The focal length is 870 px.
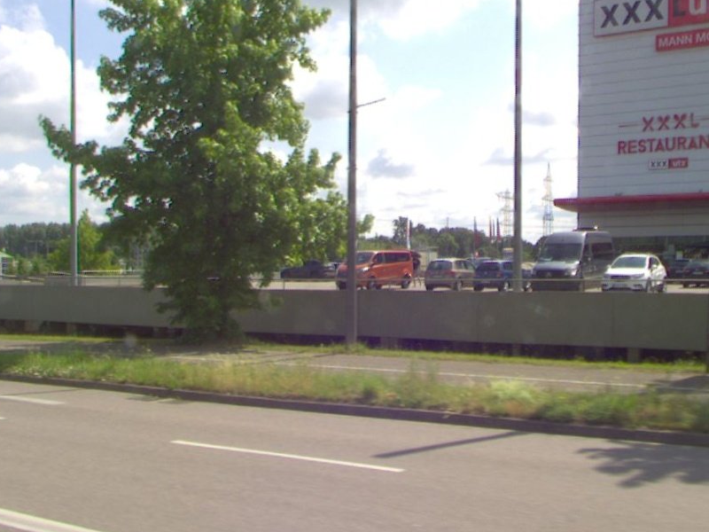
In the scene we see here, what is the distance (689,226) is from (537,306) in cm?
5347

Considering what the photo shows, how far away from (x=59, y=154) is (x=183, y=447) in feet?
40.5

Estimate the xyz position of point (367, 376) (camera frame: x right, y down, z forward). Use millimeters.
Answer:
(189, 1526, 12447)

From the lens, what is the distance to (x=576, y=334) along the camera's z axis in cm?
2114

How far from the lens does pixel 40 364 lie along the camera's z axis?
50.7 ft

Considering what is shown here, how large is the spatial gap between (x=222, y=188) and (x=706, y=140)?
59.6 meters

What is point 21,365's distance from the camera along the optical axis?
1566 centimetres

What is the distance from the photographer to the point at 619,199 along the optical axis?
67.5 meters

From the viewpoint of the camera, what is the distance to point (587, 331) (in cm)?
2097

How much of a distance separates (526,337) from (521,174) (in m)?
4.08

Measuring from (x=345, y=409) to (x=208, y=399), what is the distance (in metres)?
2.39

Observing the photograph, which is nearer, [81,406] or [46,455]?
[46,455]

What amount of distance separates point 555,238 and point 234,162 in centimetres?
2019

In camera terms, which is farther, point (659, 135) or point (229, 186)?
point (659, 135)

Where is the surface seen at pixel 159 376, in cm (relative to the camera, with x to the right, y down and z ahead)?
(-304, 166, 1375)

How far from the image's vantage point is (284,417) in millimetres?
10889

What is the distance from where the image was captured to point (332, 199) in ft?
65.9

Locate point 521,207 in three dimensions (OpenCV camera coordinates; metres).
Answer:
(4.35, -1.44, 22.47)

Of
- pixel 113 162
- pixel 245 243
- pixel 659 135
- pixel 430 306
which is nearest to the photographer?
pixel 113 162

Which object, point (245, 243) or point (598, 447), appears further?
point (245, 243)

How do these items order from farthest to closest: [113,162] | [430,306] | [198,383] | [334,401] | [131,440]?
[430,306] → [113,162] → [198,383] → [334,401] → [131,440]

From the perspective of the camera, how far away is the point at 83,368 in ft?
49.0

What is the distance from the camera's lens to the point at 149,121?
21334 millimetres
